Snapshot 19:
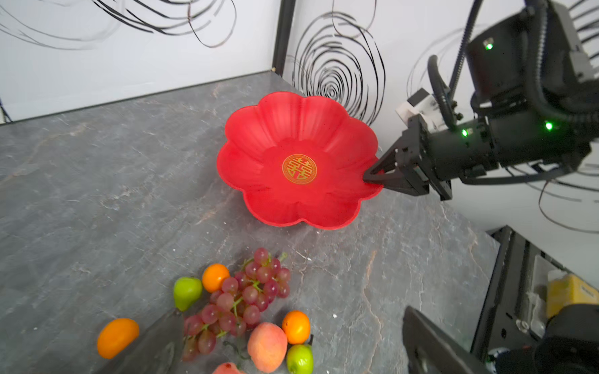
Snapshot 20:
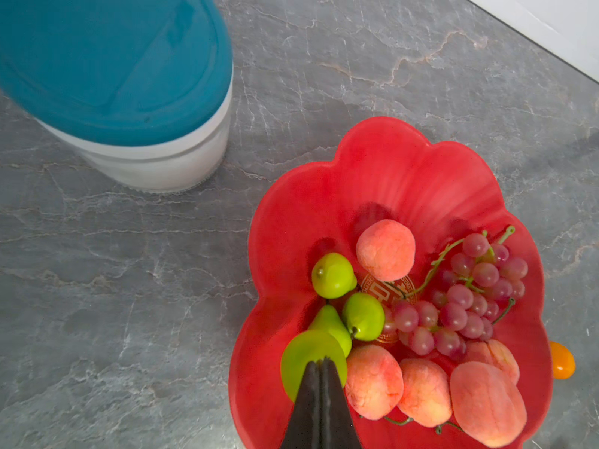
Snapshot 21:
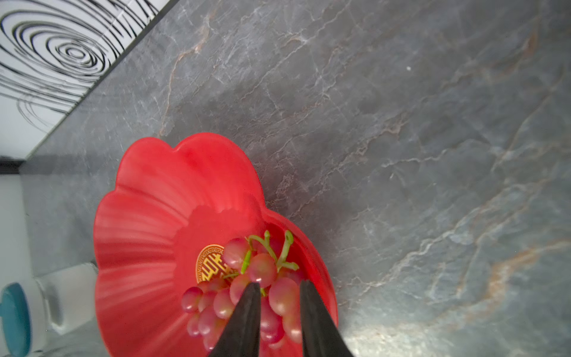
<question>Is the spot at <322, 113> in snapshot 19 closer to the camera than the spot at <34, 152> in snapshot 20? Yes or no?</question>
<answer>No</answer>
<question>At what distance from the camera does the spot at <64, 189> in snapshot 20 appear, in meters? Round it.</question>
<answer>Approx. 0.16 m</answer>
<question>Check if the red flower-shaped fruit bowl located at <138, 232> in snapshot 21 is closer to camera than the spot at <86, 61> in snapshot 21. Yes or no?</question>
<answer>Yes</answer>
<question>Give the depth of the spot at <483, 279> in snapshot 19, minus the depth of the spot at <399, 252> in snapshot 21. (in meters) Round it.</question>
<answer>0.26 m</answer>
